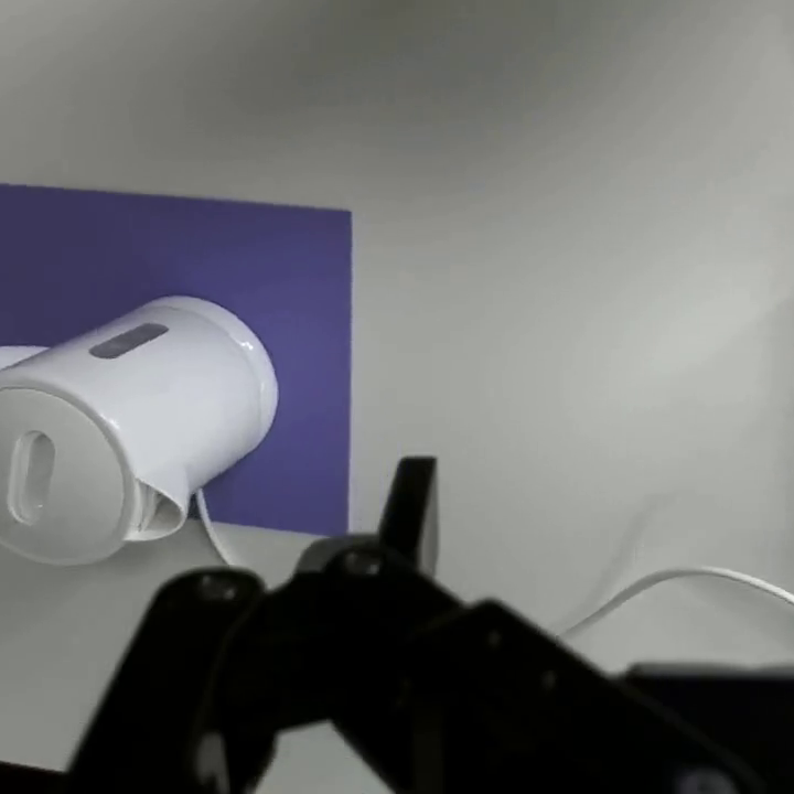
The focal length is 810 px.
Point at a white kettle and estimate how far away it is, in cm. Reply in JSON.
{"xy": [78, 431], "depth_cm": 47.9}
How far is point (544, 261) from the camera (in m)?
0.57
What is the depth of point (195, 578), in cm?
10.7
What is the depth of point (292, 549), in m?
0.67
